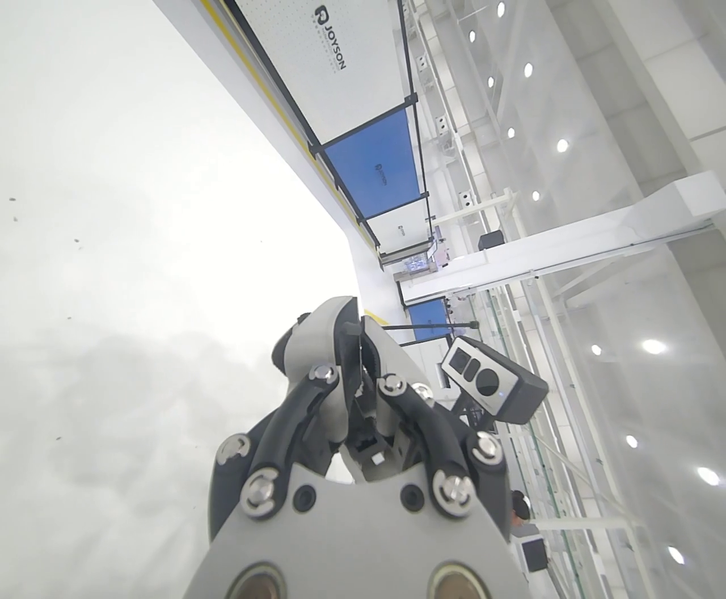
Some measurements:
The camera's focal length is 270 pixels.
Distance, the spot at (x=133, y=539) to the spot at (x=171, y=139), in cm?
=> around 31.2 centimetres
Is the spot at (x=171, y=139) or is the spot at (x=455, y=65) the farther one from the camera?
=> the spot at (x=455, y=65)
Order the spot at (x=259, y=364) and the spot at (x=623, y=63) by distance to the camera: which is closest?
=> the spot at (x=259, y=364)
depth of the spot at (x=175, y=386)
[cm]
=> around 19.0 centimetres
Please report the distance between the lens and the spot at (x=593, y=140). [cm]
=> around 336.5 centimetres
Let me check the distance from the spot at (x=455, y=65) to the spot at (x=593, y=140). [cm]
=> around 360.1 centimetres
